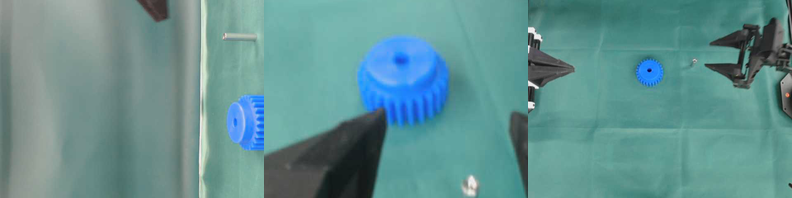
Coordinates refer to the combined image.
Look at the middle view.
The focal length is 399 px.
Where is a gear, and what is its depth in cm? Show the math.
Position in the image: (402, 79)
Edge pixels: (357, 80), (448, 80)
Apparent span = 448 - 357 = 91 px
Actual span ≈ 7.9 cm
Depth = focal length · actual span / apparent span = 399 · 7.9 / 91 = 34.6 cm
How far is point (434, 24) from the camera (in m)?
0.44
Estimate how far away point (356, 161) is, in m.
0.12
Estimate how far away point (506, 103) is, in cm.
36.6
